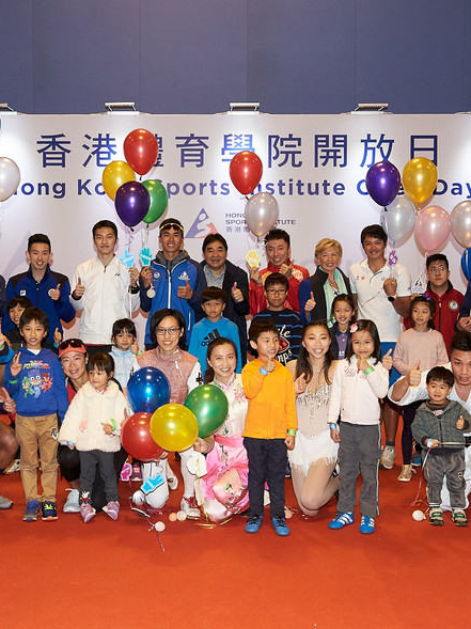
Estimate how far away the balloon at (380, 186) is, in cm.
575.0
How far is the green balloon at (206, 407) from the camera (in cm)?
388.5
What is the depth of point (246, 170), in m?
6.180
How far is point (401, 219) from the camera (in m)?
5.914
